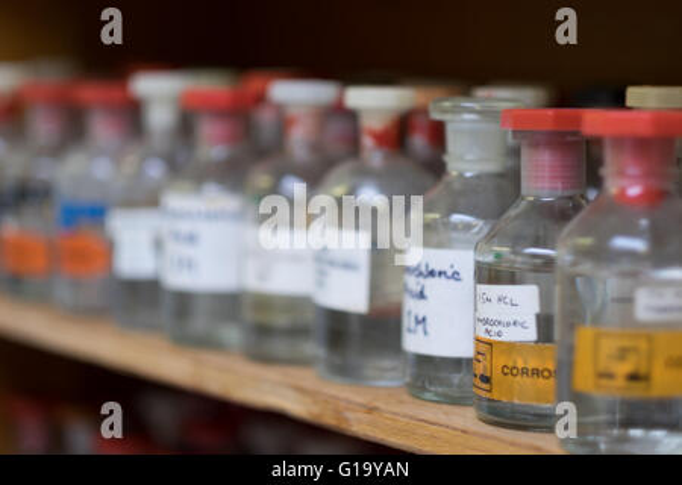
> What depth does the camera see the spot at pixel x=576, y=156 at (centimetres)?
86 centimetres
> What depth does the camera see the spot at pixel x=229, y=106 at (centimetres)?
111 centimetres
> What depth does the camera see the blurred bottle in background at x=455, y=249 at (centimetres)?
91 centimetres
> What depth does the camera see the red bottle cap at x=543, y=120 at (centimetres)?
84 centimetres
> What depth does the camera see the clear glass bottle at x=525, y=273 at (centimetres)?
86 centimetres
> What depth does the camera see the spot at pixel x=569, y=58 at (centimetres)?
122 centimetres
